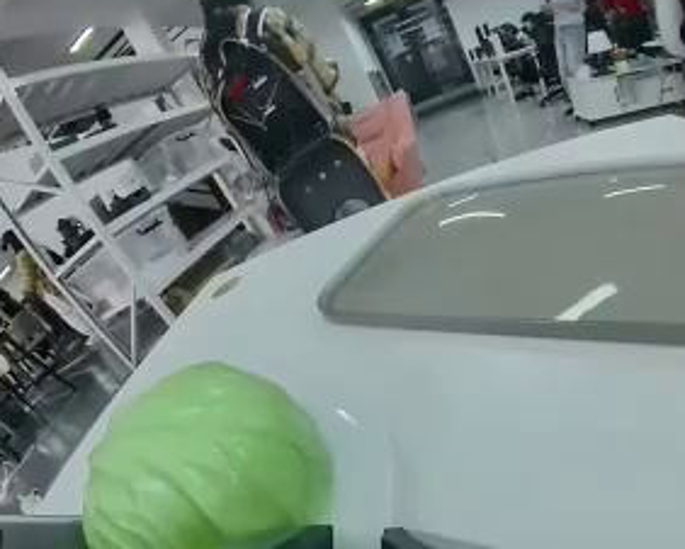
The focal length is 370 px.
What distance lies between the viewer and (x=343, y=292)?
1.164 ft

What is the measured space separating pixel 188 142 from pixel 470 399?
2.730 m

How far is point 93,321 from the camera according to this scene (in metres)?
1.930

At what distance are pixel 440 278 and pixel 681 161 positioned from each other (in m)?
0.275

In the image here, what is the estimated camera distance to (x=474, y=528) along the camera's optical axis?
0.401 ft

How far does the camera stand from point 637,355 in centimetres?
15.0

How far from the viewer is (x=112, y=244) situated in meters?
1.614

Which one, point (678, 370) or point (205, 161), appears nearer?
point (678, 370)

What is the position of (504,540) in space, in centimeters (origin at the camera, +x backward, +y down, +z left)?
(-11.2, 10.3, -6.4)

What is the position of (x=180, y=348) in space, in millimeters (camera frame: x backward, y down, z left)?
(-471, 95, 221)

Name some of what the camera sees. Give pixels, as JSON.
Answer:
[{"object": "cabbage", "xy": [207, 462]}]

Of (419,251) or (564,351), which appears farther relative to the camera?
(419,251)

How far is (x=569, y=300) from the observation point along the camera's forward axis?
0.203 metres

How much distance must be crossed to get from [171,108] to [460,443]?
12.567 ft

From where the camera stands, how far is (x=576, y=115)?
2978mm

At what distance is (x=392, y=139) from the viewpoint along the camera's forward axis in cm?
229.9

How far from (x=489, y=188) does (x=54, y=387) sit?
13.546 ft

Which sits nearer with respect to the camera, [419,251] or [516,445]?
[516,445]
